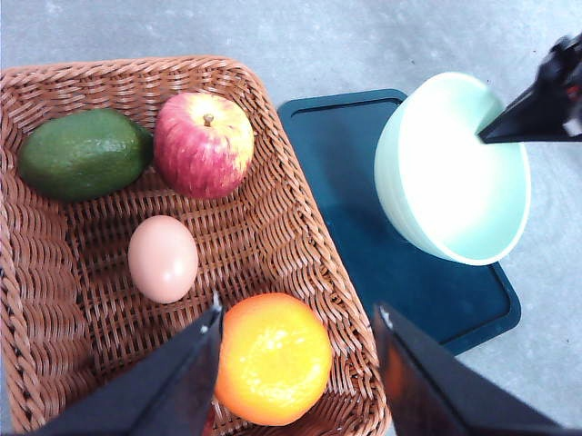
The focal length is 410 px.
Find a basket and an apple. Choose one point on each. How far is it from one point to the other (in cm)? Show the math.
Basket: at (77, 322), depth ≈ 26.2 cm
Apple: at (203, 135), depth ≈ 27.4 cm
Difference in the image plane ≈ 14.3 cm
Depth difference = 27.4 - 26.2 = 1.2 cm
Distance = √(difference in the image plane² + depth difference²) = √(14.3² + 1.2²) = 14.4 cm
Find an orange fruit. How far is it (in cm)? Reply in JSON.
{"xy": [275, 350], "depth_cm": 24.3}
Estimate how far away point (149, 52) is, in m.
0.386
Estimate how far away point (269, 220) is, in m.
0.323
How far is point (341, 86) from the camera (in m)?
0.447
